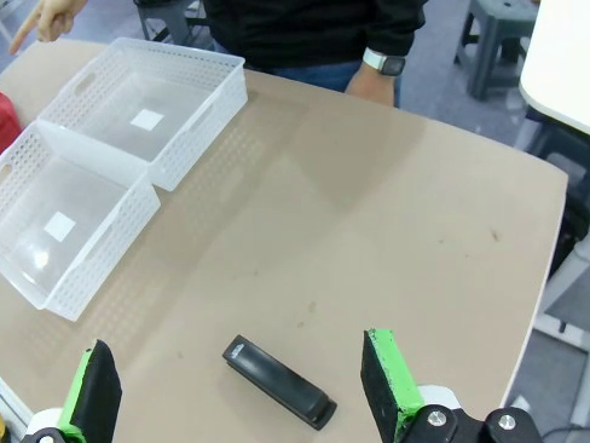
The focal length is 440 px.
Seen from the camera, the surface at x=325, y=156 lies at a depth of 565 mm.
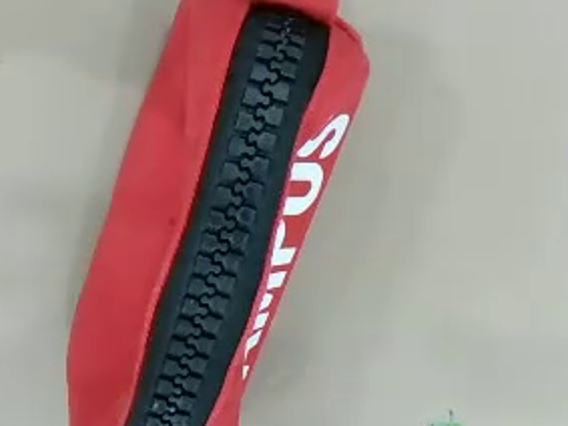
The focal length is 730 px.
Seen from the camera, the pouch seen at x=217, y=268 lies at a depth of 231 mm.
